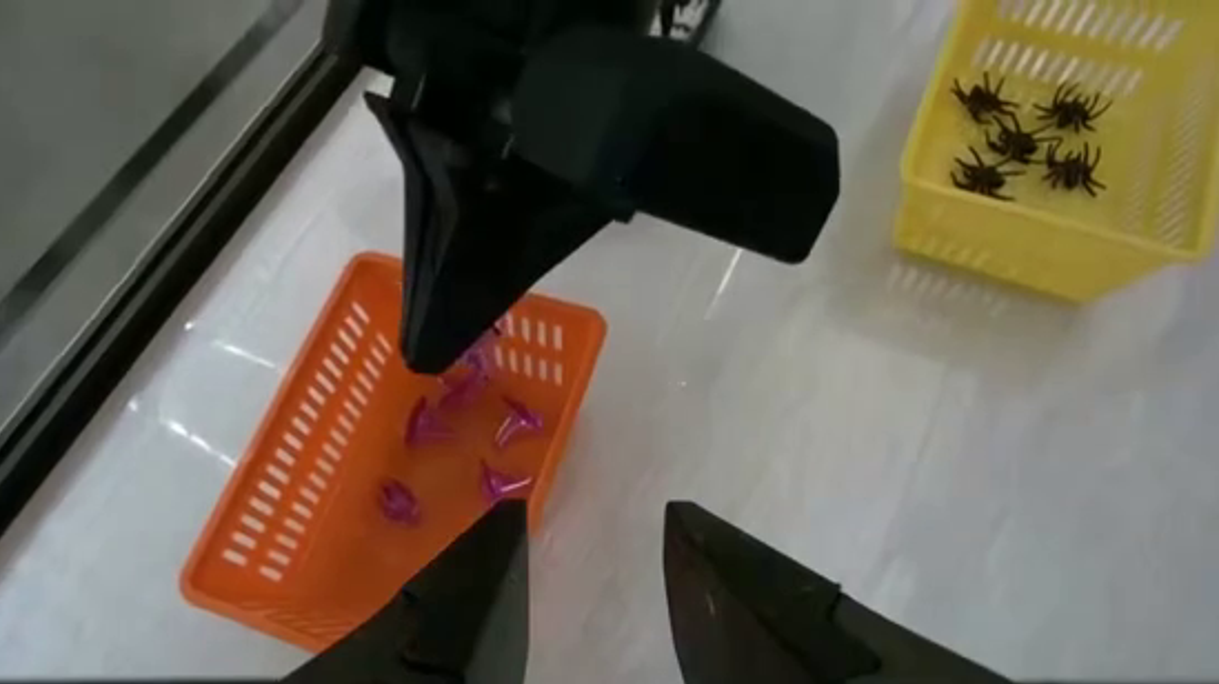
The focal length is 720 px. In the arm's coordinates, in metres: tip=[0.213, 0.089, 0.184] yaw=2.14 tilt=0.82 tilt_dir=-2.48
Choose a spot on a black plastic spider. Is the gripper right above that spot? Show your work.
Black plastic spider: pixel (1071, 109)
Spot straight below the gripper: (608, 677)
Error right in the picture ≈ 0.246 m
Error up in the picture ≈ 0.264 m
Picture right, in the arm's axes = (cos(yaw), sin(yaw)) = (cos(2.14), sin(2.14)) = (-0.539, 0.842)
Picture up, in the arm's axes = (-sin(yaw), cos(yaw)) = (-0.842, -0.539)
Move = error right × picture right + error up × picture up = 0.246 × (-0.539, 0.842) + 0.264 × (-0.842, -0.539) = (-0.355, 0.065) m
New position = tip + move = (0.213, 0.089) + (-0.355, 0.065) = (-0.142, 0.154) m
Distance to move = √((-0.355)² + 0.065²) = 0.361 m
Lined up (within 0.02 m)? 0.361 ≥ 0.02, so no
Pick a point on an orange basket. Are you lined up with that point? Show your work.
Orange basket: pixel (300, 562)
Spot straight below the gripper: (608, 677)
Error right in the picture ≈ -0.127 m
Error up in the picture ≈ 0.046 m
Picture right, in the arm's axes = (cos(yaw), sin(yaw)) = (cos(2.14), sin(2.14)) = (-0.539, 0.842)
Picture up, in the arm's axes = (-sin(yaw), cos(yaw)) = (-0.842, -0.539)
Move = error right × picture right + error up × picture up = -0.127 × (-0.539, 0.842) + 0.046 × (-0.842, -0.539) = (0.030, -0.132) m
New position = tip + move = (0.213, 0.089) + (0.030, -0.132) = (0.243, -0.043) m
Distance to move = √(0.030² + (-0.132)²) = 0.135 m
Lined up (within 0.02 m)? 0.135 ≥ 0.02, so no
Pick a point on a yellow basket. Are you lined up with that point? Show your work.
Yellow basket: pixel (1062, 243)
Spot straight below the gripper: (608, 677)
Error right in the picture ≈ 0.190 m
Error up in the picture ≈ 0.155 m
Picture right, in the arm's axes = (cos(yaw), sin(yaw)) = (cos(2.14), sin(2.14)) = (-0.539, 0.842)
Picture up, in the arm's axes = (-sin(yaw), cos(yaw)) = (-0.842, -0.539)
Move = error right × picture right + error up × picture up = 0.190 × (-0.539, 0.842) + 0.155 × (-0.842, -0.539) = (-0.233, 0.076) m
New position = tip + move = (0.213, 0.089) + (-0.233, 0.076) = (-0.020, 0.165) m
Distance to move = √((-0.233)² + 0.076²) = 0.245 m
Lined up (within 0.02 m)? 0.245 ≥ 0.02, so no
